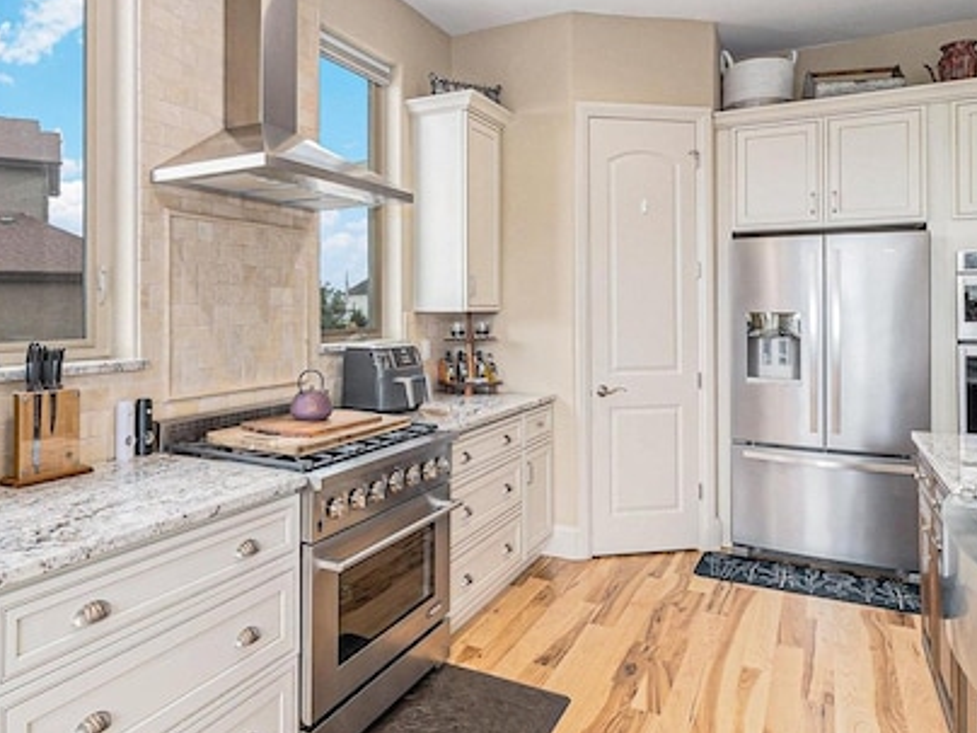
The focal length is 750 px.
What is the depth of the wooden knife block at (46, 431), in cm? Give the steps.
Edge pixels: (44, 389), (44, 483)
True size ≈ 24.4 cm
Apparent size = 483 - 389 = 94 px
Distance = focal length · true size / apparent size = 750 · 24.4 / 94 = 194.7 cm
